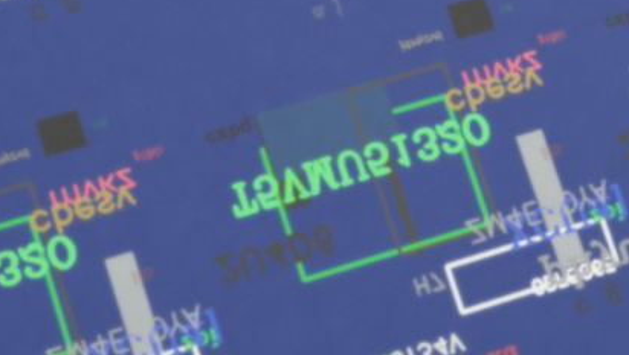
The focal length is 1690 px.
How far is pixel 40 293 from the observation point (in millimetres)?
258

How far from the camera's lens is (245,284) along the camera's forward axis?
0.26 metres

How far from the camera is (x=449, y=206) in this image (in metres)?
0.27

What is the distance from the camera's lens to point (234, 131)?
268 mm

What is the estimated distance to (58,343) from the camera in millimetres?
257
